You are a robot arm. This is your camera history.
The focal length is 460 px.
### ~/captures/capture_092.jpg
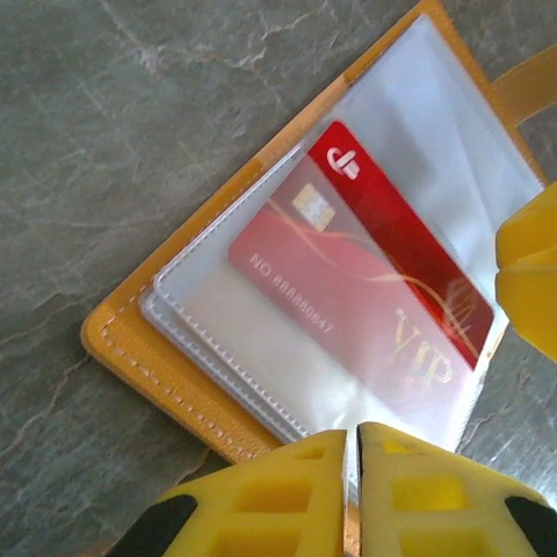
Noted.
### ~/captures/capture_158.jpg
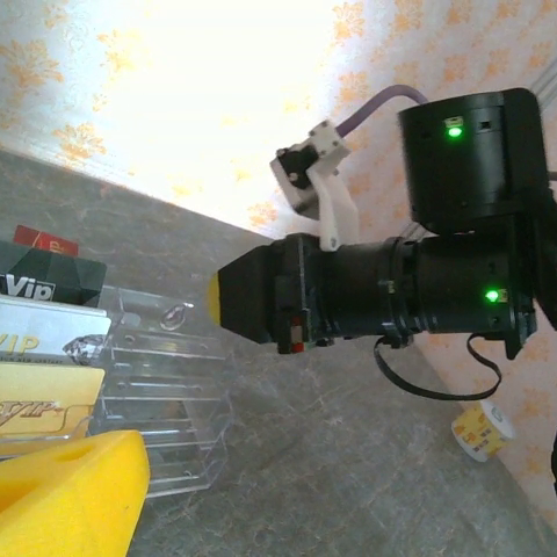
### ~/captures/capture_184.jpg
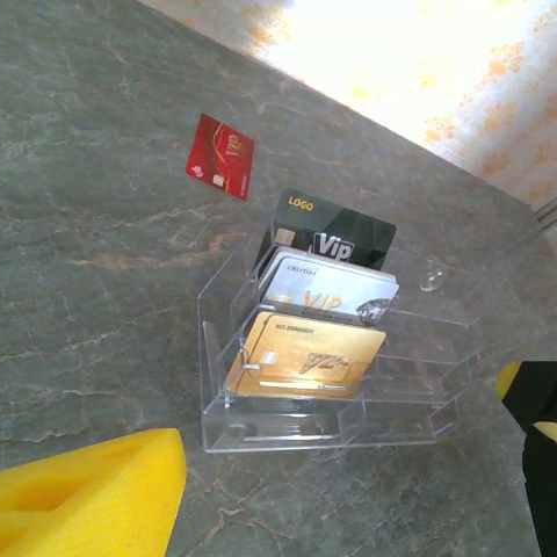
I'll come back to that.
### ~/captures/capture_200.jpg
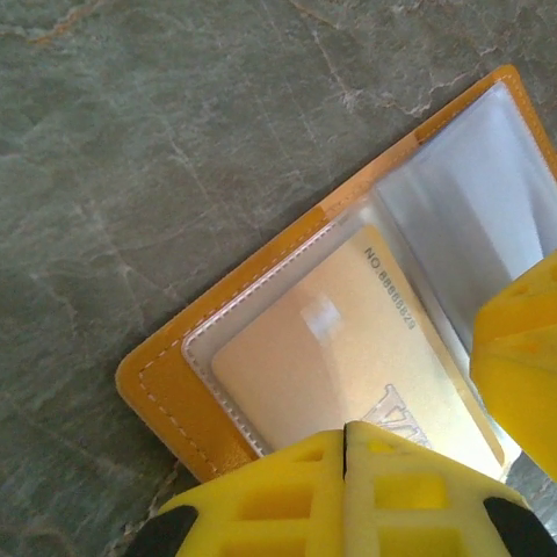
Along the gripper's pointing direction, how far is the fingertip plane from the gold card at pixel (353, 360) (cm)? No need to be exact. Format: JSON {"result_cm": 2}
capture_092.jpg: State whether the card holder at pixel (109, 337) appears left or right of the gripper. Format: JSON {"result": "left"}
